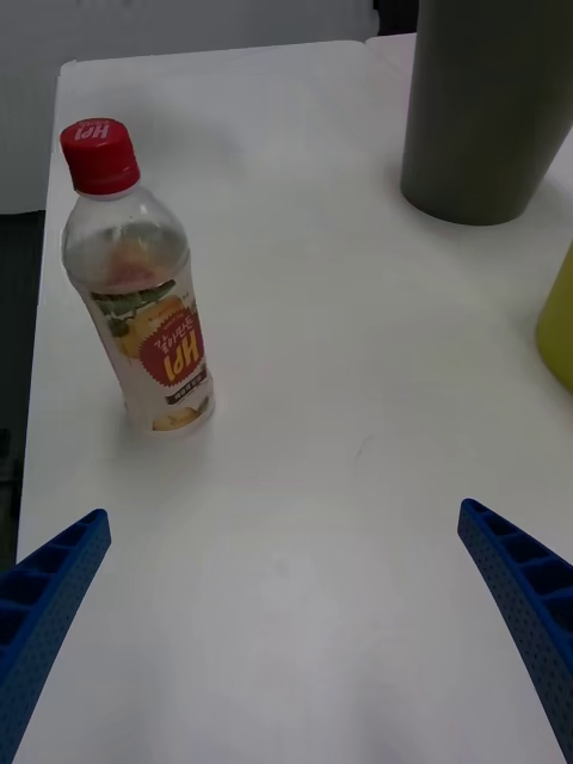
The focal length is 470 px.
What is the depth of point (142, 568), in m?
0.286
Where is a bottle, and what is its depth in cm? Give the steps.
Pixel: (134, 269)
Opposite edges: (83, 298), (189, 251)
Size in the image = sqrt((189 - 83)^2 + (298 - 251)^2) = 116 px
Actual size ≈ 6.2 cm
Depth = focal length * actual size / size in the image = 470 * 6.2 / 116 = 25.1 cm
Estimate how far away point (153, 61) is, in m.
0.860
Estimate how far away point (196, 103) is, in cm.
74.2
